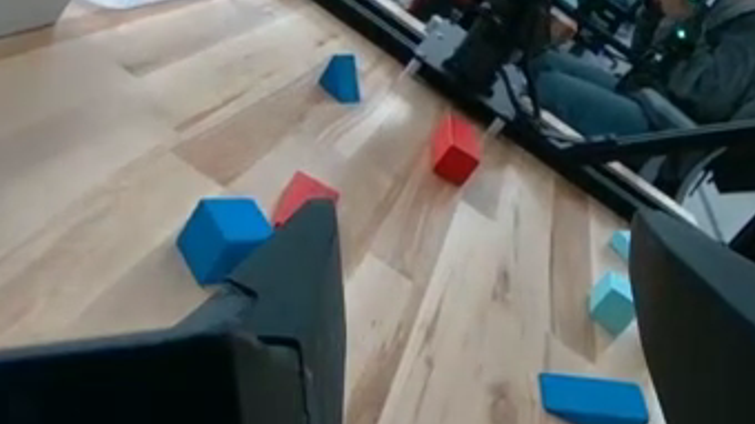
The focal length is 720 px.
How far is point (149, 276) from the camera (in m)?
0.323
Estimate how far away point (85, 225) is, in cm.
32.5
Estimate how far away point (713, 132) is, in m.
0.772
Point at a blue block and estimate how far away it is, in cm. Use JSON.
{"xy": [600, 405], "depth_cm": 42.9}
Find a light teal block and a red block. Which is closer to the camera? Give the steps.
Light teal block: pixel (611, 296), depth ≈ 54.6 cm
Red block: pixel (458, 138), depth ≈ 60.8 cm
Compare the depths: 54.6 < 60.8
Closer: light teal block
